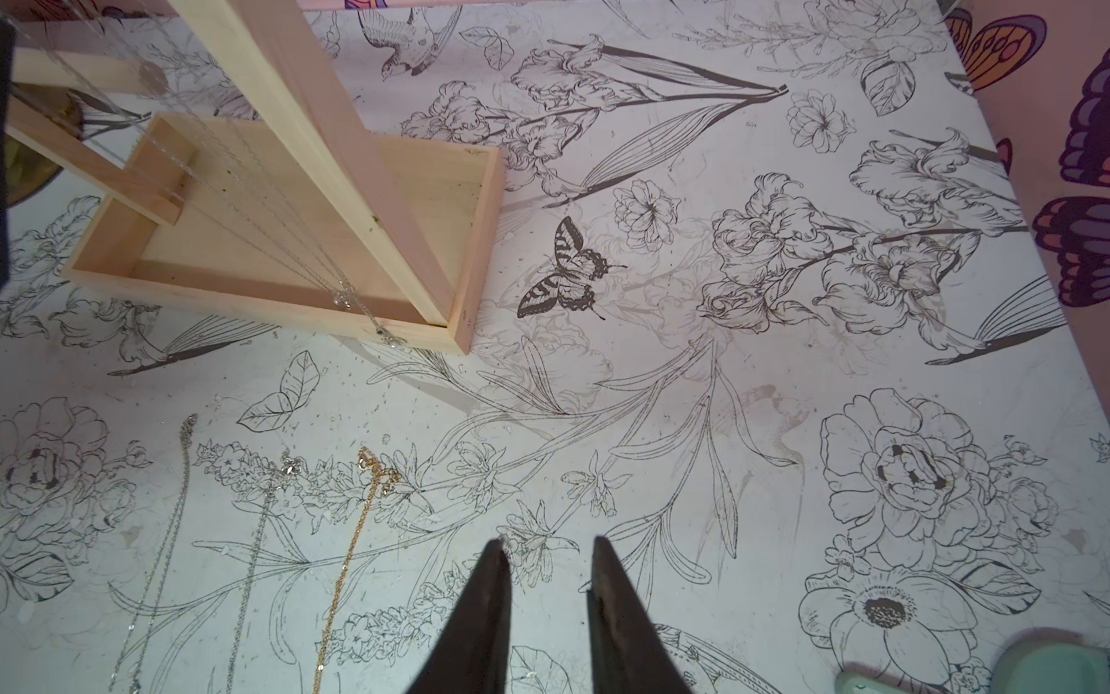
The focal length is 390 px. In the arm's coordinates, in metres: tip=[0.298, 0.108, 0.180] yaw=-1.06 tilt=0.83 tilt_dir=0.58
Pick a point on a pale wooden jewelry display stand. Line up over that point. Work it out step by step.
Pale wooden jewelry display stand: at (318, 152)
Spot straight below the gripper: (564, 523)
Error right in the image ≈ -0.083 m
Error up in the image ≈ 0.119 m
Image right, in the arm's axes = (cos(yaw), sin(yaw)) = (cos(-1.06), sin(-1.06)) = (0.489, -0.872)
Image up, in the arm's axes = (-sin(yaw), cos(yaw)) = (0.872, 0.489)
Move = error right × image right + error up × image up = -0.083 × (0.489, -0.872) + 0.119 × (0.872, 0.489) = (0.063, 0.131) m
New position = tip + move = (0.298, 0.108) + (0.063, 0.131) = (0.361, 0.239) m
Length of the move = √(0.063² + 0.131²) = 0.145 m
Lined up before moving (within 0.02 m)? 0.145 ≥ 0.02, so no
